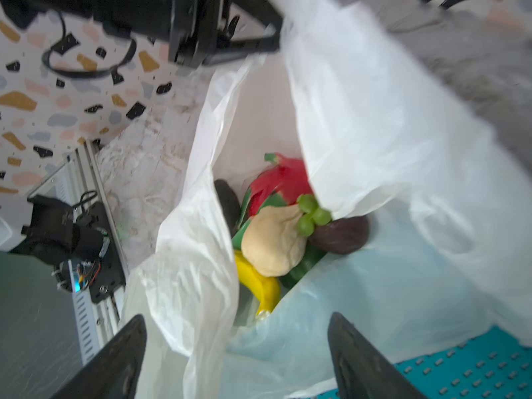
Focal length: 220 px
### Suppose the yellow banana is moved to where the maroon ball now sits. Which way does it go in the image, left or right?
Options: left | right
right

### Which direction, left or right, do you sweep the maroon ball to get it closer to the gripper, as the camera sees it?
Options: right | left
left

